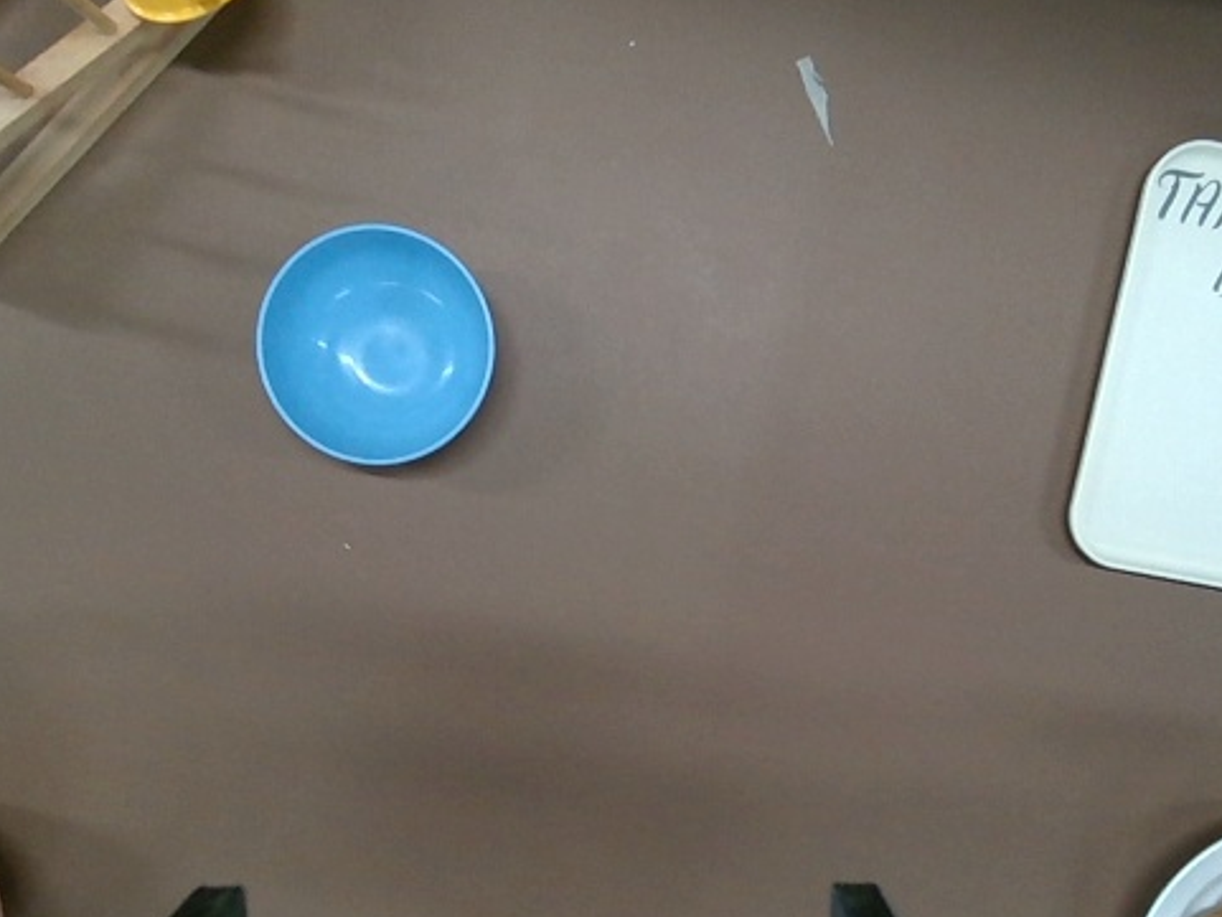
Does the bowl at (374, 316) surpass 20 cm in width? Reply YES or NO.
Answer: NO
